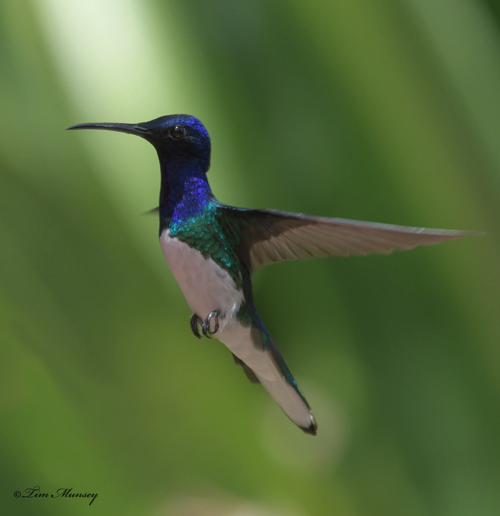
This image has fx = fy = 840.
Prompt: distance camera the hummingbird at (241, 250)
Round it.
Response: roughly 23 cm

